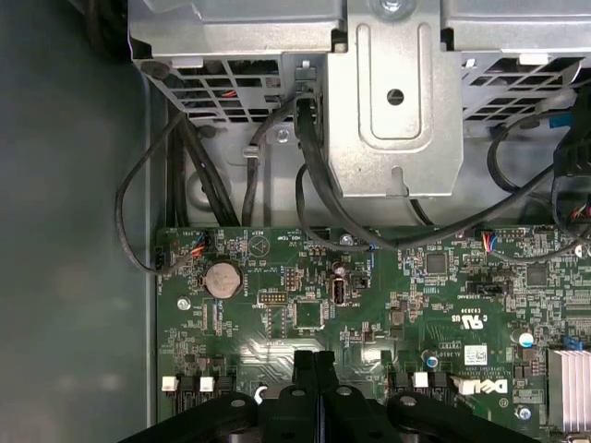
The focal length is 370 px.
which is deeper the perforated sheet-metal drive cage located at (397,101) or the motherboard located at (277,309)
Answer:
motherboard
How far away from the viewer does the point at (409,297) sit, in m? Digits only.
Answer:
0.211
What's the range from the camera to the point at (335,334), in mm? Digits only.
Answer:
211
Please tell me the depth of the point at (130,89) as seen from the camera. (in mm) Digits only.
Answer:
189
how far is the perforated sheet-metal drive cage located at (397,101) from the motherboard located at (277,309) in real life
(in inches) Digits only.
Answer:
5.2
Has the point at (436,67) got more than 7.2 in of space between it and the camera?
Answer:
no
